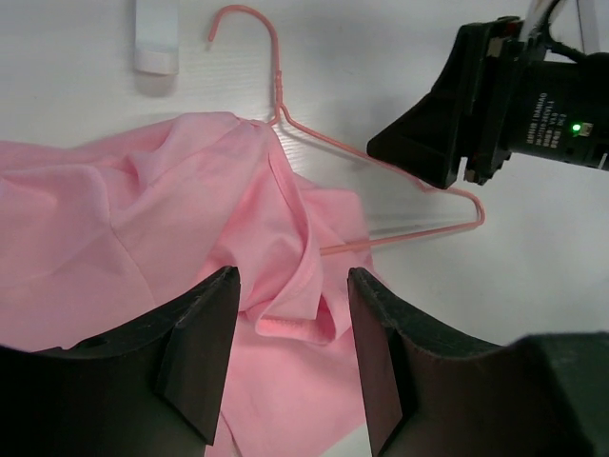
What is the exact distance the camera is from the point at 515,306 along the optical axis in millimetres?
376

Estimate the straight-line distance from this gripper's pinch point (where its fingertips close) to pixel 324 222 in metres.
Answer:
0.150

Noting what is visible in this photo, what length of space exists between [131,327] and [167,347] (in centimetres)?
1.6

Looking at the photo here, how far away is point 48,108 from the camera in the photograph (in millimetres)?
249

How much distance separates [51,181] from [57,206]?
1.4 cm

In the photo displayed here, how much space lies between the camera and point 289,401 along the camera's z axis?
275mm

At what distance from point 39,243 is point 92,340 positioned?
16.7 centimetres

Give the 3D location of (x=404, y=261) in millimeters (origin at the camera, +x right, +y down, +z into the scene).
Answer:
(88, 25, 335)

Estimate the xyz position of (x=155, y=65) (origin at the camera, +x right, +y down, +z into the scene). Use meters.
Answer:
(-0.106, -0.118, 0.258)

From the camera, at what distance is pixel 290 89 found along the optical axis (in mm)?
317

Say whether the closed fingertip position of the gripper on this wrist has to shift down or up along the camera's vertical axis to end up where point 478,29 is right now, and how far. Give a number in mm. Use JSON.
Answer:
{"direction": "up", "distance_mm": 125}

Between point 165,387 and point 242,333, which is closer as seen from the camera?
point 165,387

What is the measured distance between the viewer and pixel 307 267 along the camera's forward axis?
0.817 feet

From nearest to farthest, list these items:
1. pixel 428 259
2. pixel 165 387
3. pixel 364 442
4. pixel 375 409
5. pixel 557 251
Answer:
pixel 165 387
pixel 375 409
pixel 364 442
pixel 428 259
pixel 557 251

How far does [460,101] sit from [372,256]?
0.145 meters

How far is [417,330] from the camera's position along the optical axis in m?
0.082

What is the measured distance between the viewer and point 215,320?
0.370 feet

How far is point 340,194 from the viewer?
30.1 centimetres

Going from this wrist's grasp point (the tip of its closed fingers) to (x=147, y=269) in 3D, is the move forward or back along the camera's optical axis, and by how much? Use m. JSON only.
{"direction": "forward", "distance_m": 0.047}

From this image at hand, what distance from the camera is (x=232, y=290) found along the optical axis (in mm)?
136

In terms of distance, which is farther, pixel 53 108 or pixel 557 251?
pixel 557 251

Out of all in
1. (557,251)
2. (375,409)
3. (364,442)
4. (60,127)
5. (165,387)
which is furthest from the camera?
(557,251)

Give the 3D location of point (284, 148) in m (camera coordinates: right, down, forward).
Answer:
(-0.019, -0.071, 0.307)

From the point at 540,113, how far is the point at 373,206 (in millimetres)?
148

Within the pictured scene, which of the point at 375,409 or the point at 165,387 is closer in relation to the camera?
the point at 165,387

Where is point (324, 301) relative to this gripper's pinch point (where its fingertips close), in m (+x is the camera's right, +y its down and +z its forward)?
(0.018, 0.031, 0.112)

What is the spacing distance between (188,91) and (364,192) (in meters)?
0.166
